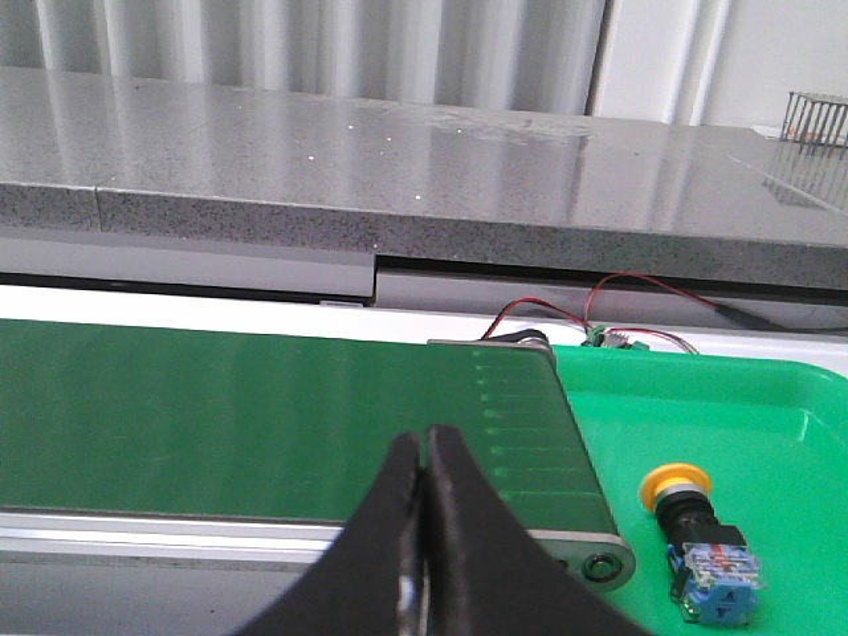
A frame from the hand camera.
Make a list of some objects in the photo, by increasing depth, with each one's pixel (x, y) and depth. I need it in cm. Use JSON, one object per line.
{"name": "dark green board", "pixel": [93, 418], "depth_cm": 30.8}
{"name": "green plastic tray", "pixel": [771, 436], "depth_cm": 45.6}
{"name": "small green electronic part", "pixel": [598, 335], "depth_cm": 55.4}
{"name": "black wire basket", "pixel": [814, 121], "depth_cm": 104.4}

